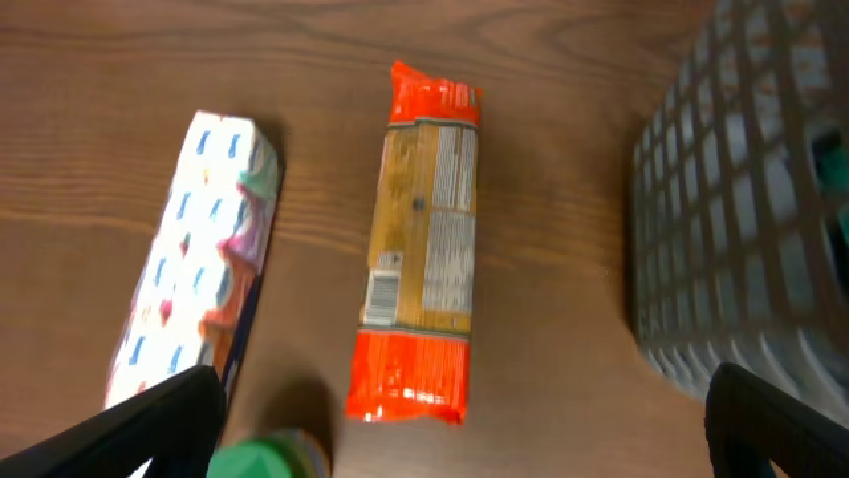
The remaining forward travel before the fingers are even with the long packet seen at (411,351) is 18.4 cm.
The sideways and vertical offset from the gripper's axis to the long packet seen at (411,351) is 1.2 cm left and 14.6 cm down.
